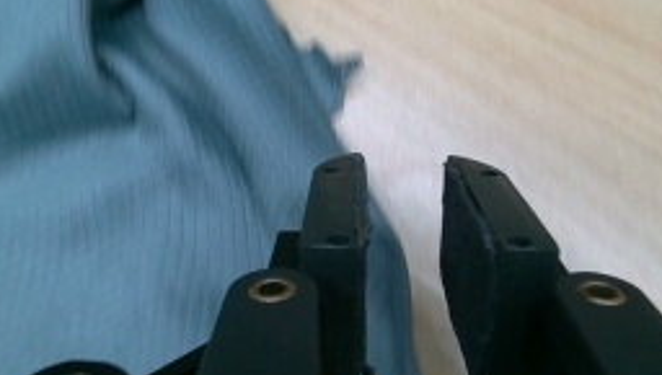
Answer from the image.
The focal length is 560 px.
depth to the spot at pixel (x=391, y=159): 14.0cm.
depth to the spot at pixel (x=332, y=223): 7.8cm.
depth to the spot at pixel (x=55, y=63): 13.1cm.
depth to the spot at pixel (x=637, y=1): 15.4cm.
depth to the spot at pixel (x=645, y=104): 14.0cm.
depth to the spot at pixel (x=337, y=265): 7.4cm.
